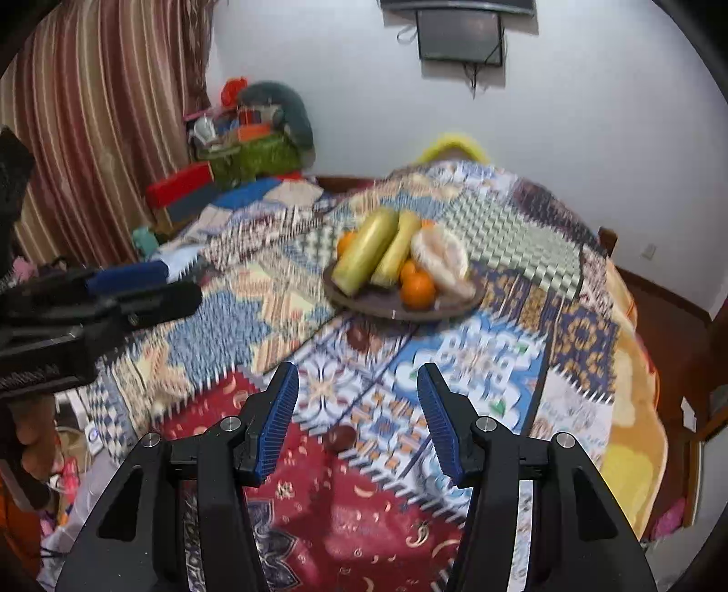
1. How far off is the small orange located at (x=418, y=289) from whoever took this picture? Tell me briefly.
Approximately 276 mm.
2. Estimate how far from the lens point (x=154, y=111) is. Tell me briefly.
Maybe 1090 mm.
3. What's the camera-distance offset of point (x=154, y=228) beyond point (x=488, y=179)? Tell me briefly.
Approximately 441 mm.
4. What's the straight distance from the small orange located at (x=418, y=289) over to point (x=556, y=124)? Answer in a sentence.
That's roughly 1325 mm.
